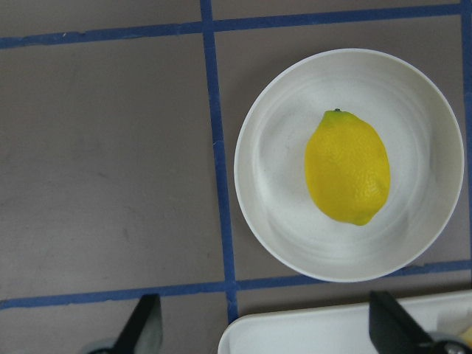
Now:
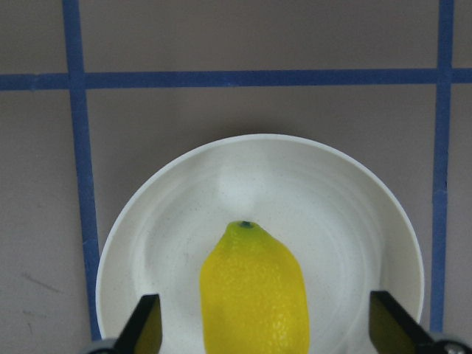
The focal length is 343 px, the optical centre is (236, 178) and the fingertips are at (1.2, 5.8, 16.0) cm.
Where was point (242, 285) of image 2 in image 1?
[340, 151]
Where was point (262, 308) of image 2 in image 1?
[356, 167]
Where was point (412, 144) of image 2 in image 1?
[446, 60]
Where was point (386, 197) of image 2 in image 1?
[433, 91]
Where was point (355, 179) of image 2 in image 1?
[408, 82]
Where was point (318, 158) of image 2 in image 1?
[381, 67]
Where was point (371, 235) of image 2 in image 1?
[421, 126]
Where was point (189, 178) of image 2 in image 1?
[289, 90]
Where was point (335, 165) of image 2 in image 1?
[394, 72]
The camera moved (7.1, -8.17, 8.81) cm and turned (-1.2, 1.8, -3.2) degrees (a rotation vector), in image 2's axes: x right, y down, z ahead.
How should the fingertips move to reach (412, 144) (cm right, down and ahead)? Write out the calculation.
Same point in image 1: (446, 60)
Lens distortion: small
Without the rotation = (446, 60) rotated by (1.2, -1.8, 3.2) degrees = (439, 66)
Parallax in y = 66 - 144 = -78 px
Pixels from centre = 66 - 178 = -112 px
Depth = (focal length × move down - pixels from centre × move ahead) / parallax = (343 × (-8.17) - (-112) × 8.81) / (-78) = (-2802.31 - (-986.72)) / (-78) = -1815.59 / (-78) = 23.3 cm
Right of the camera = (x - centre x) × depth / focal length = (412 - 236) × 23.3 / 343 = 12.0 cm
Down from the camera = (y - centre y) × depth / focal length = (144 - 178) × 23.3 / 343 = -2.3 cm
From the fingertips = (right, down, depth) - fingertips = (12.0, -2.3, 23.3) - (1.2, 5.8, 16.0) = (10.8, -8.1, 7.3) cm
Is that point where the fingertips would close? no
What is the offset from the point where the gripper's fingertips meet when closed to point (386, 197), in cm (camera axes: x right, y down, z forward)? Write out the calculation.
Same point in image 1: (433, 91)
Lens distortion: small
Without the rotation = (433, 91) rotated by (1.2, -1.8, 3.2) degrees = (425, 96)
Parallax in y = 96 - 197 = -101 px
Pixels from centre = 96 - 178 = -82 px
Depth = (focal length × move down - pixels from centre × move ahead) / parallax = (343 × (-8.17) - (-82) × 8.81) / (-101) = (-2802.31 - (-722.42)) / (-101) = -2079.89 / (-101) = 20.6 cm
Right of the camera = (x - centre x) × depth / focal length = (386 - 236) × 20.6 / 343 = 9.0 cm
Down from the camera = (y - centre y) × depth / focal length = (197 - 178) × 20.6 / 343 = 1.1 cm
From the fingertips = (right, down, depth) - fingertips = (9.0, 1.1, 20.6) - (1.2, 5.8, 16.0) = (7.8, -4.7, 4.6) cm
Is that point where the fingertips would close? no
